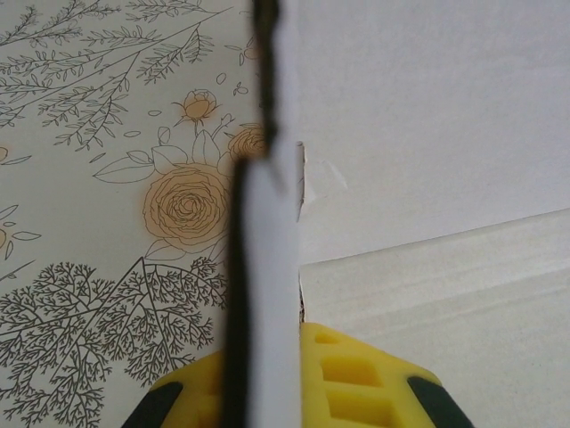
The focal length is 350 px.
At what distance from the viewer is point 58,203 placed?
144 mm

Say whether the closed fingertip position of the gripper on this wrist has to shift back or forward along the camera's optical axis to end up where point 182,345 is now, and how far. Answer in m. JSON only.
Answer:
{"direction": "forward", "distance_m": 0.031}

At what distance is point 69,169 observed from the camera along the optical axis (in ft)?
0.50

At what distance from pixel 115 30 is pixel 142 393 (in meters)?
0.19

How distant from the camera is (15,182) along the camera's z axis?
0.482ft

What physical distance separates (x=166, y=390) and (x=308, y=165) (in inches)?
4.70

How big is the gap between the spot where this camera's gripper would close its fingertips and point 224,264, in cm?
5.5

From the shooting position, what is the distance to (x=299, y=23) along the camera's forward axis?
206mm

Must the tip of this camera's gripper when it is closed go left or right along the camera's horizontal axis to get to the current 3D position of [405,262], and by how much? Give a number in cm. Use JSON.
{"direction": "right", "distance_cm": 4.8}

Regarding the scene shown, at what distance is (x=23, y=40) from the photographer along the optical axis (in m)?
0.18

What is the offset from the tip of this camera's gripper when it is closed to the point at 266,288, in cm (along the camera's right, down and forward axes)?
(-1.0, -0.5, 4.3)

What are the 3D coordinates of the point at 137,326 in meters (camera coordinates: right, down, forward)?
(-0.055, 0.041, 0.126)

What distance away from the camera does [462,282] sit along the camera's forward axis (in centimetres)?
14.5

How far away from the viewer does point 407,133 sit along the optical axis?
0.17 metres

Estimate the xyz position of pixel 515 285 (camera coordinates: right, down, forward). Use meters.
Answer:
(0.096, 0.030, 0.146)

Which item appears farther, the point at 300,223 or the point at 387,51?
the point at 387,51

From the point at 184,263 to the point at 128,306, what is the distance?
2.5 cm

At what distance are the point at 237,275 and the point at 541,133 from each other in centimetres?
17.0

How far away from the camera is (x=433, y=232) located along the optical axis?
0.15m

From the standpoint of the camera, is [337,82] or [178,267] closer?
[178,267]

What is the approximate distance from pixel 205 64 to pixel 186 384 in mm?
168

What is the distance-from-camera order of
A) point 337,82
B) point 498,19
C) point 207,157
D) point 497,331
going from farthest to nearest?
point 498,19
point 337,82
point 207,157
point 497,331

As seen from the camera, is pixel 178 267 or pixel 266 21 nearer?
pixel 178 267

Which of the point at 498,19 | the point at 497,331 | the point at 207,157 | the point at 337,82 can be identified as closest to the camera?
the point at 497,331

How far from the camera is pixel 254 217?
150 millimetres

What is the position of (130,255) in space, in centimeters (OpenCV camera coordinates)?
(-6.3, 1.6, 13.8)

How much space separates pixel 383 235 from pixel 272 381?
9.8 cm
